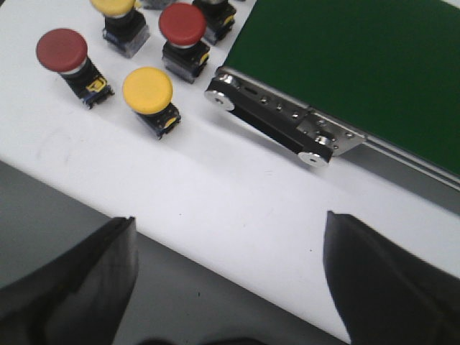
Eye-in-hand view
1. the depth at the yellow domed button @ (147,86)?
Roughly 26.9 cm.
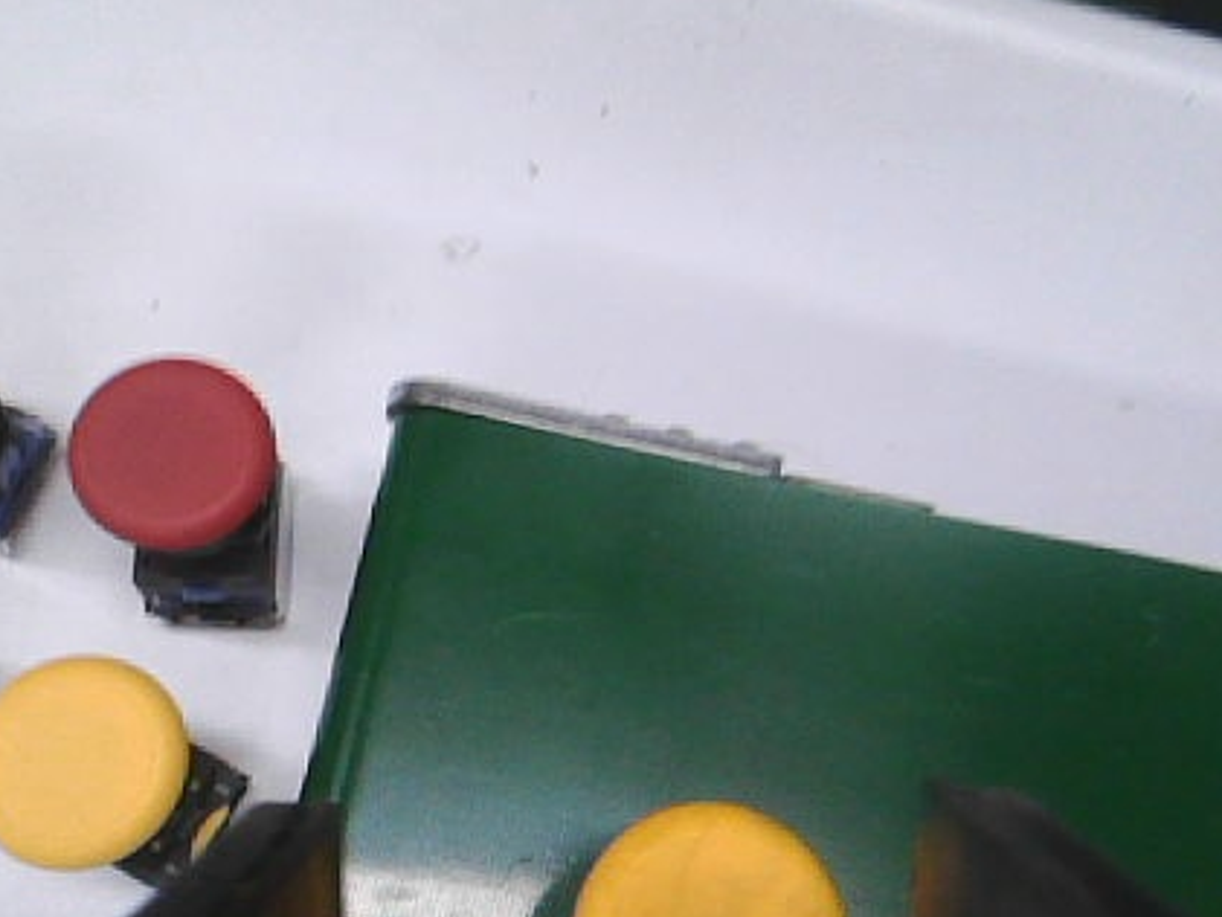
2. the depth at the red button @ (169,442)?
Roughly 27.0 cm.
